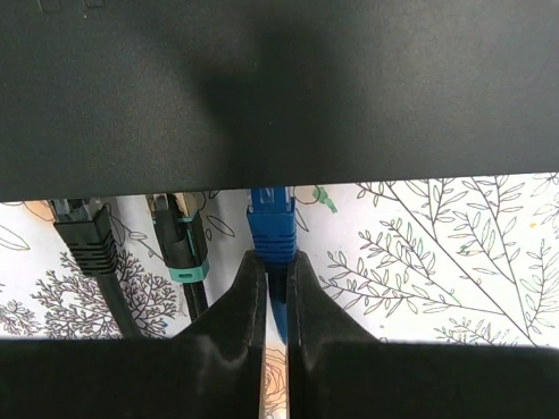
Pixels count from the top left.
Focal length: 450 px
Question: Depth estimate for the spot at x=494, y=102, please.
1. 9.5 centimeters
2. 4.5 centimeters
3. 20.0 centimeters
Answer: 1

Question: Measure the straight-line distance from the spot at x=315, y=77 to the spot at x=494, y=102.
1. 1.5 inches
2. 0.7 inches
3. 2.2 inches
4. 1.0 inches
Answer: 1

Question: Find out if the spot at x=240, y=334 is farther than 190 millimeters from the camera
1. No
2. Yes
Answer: 1

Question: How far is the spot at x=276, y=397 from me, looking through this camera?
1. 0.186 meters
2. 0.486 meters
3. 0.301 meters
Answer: 1

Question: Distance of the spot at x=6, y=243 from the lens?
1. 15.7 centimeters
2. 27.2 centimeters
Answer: 1

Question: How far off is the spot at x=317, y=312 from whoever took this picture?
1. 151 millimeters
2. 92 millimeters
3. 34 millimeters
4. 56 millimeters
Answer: 2

